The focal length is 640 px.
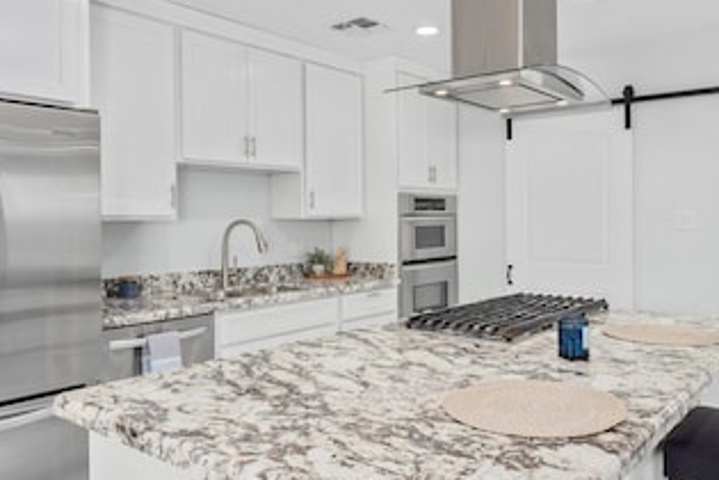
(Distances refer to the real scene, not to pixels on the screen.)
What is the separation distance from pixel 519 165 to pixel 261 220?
1.86 m

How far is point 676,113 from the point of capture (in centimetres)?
385

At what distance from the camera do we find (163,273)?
3605 millimetres

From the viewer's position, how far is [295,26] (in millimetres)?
3592

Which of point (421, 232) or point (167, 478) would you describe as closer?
point (167, 478)

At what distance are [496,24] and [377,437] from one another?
1472 mm

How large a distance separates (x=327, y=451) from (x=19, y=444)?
1751 mm

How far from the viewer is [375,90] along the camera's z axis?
4.32 meters

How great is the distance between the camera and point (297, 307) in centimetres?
357

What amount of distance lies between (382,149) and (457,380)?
2.87m

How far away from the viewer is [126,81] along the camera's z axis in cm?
306

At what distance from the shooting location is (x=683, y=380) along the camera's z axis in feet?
4.89

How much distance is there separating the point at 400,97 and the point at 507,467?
3483 millimetres

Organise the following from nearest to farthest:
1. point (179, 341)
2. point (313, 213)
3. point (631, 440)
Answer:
point (631, 440) → point (179, 341) → point (313, 213)

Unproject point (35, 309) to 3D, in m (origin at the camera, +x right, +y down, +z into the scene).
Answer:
(-1.16, 0.25, 2.37)

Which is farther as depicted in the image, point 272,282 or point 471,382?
point 272,282

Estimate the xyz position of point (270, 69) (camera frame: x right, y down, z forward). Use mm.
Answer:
(-513, -1004, 3749)

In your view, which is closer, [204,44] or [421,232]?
[204,44]

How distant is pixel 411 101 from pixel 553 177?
1.11 metres

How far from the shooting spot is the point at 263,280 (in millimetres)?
4139

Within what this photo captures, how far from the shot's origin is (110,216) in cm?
298

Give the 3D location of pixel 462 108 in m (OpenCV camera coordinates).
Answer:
(0.79, -1.00, 4.79)

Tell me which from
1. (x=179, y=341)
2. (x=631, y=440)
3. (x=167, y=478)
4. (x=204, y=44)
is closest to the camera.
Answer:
(x=631, y=440)
